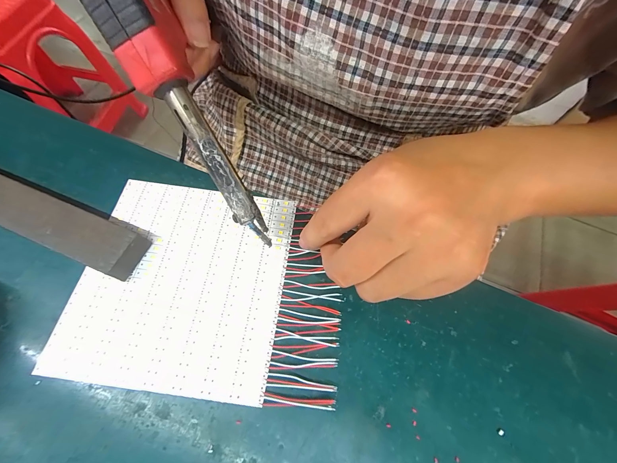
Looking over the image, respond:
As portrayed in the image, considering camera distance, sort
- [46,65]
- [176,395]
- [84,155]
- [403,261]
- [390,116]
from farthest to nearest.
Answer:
1. [46,65]
2. [84,155]
3. [390,116]
4. [176,395]
5. [403,261]

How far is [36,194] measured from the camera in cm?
18.8

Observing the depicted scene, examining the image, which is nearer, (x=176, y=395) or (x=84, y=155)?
(x=176, y=395)

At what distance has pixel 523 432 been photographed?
0.162 metres

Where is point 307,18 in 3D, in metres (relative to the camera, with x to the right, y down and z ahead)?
(0.000, -0.123, 0.156)

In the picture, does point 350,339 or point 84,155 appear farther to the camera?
point 84,155

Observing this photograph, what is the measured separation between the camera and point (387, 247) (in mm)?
126

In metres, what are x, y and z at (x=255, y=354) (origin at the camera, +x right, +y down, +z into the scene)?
(-0.034, 0.078, 0.171)

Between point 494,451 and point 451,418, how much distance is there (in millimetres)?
28

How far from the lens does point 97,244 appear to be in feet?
0.583

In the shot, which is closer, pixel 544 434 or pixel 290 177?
pixel 544 434

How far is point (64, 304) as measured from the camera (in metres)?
0.179

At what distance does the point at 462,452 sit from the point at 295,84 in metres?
0.256

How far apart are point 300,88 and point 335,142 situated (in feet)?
0.180

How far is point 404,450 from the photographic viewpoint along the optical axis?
0.155m

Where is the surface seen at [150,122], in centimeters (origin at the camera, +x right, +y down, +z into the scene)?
(-67.9, -46.5, 115.2)

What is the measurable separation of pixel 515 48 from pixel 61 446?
0.321m

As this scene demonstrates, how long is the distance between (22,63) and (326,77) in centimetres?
104.0

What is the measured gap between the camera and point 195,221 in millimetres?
208

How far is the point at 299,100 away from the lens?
0.745 ft

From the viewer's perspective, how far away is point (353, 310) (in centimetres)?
18.7

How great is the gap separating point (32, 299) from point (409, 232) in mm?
241

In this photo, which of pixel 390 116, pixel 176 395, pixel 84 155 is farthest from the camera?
pixel 84 155
